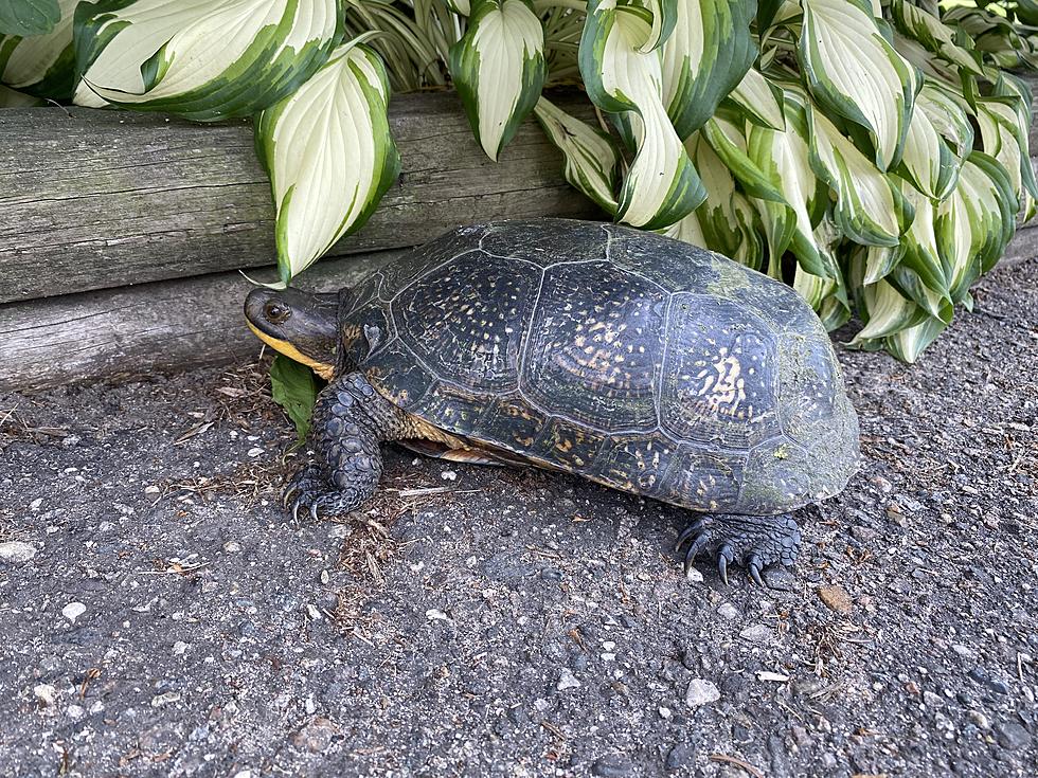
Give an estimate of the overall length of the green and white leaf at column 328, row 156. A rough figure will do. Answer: Approx. 4 inches.
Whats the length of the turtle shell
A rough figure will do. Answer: Approx. 8 inches.
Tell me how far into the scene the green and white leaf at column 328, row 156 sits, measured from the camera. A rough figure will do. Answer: Approx. 19 inches.
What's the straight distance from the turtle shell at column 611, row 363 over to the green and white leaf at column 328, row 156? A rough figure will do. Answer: Approx. 6 inches.
